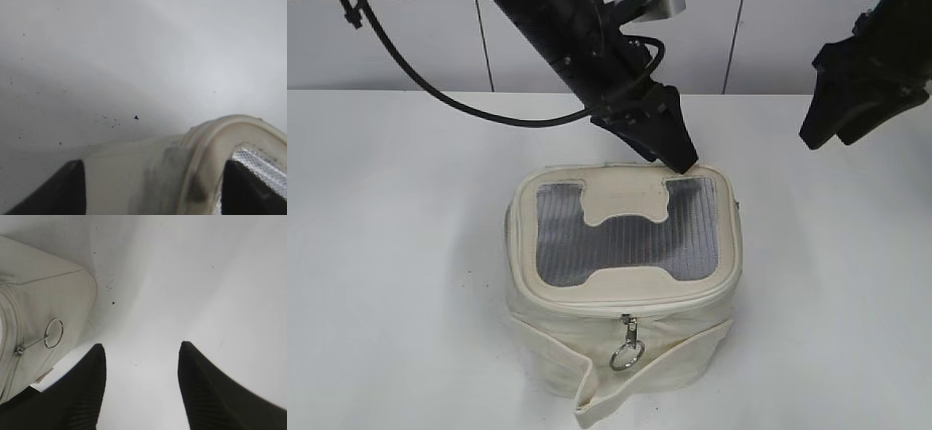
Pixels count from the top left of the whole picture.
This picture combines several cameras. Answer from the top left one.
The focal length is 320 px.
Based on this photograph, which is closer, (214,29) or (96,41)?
(96,41)

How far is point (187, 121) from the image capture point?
0.999ft

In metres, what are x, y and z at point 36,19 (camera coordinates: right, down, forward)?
(-0.086, -0.071, 0.257)

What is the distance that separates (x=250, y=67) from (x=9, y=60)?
24.3 cm

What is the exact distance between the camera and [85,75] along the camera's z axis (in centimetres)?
26.8

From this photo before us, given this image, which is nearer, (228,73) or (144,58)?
(144,58)

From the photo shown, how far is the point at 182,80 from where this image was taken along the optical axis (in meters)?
0.309

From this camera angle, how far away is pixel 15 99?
0.242 meters

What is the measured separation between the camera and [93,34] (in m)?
0.276

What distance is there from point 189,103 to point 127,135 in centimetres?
7.2

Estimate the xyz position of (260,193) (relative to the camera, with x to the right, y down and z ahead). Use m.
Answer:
(0.033, 0.024, 0.092)

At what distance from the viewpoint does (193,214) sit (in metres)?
0.134

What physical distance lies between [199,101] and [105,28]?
11.5 centimetres

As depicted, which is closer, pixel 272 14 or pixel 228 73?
pixel 228 73

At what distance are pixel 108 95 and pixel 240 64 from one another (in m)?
0.156

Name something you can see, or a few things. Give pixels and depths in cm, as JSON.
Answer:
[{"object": "table", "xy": [114, 121], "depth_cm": 27.3}]

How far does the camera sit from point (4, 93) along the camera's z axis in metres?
0.239

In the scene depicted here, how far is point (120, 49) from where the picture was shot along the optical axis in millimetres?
285
